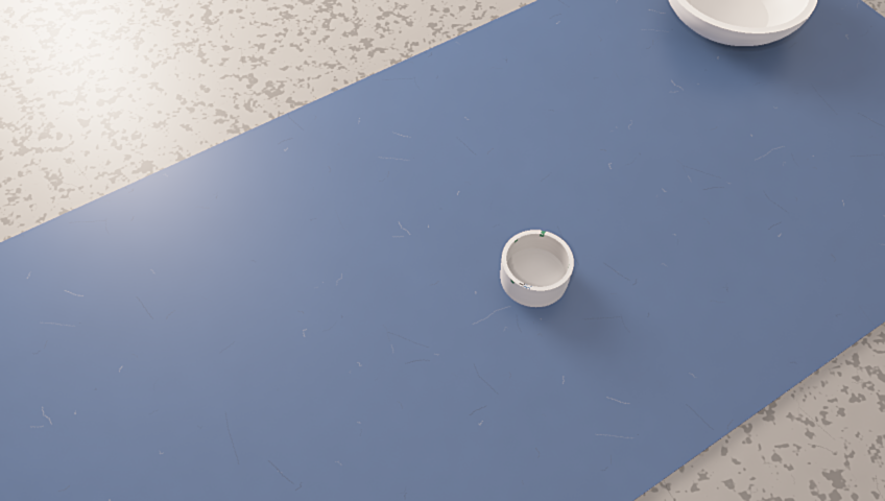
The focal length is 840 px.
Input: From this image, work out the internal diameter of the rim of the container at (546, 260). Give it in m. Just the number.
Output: 0.029
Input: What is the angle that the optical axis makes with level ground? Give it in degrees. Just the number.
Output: 57
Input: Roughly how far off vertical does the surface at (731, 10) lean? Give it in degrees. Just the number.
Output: 90
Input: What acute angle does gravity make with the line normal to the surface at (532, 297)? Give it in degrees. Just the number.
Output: 88
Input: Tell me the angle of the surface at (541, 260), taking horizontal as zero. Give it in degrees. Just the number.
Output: 0
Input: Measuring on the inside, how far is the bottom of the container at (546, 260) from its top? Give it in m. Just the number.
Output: 0.012
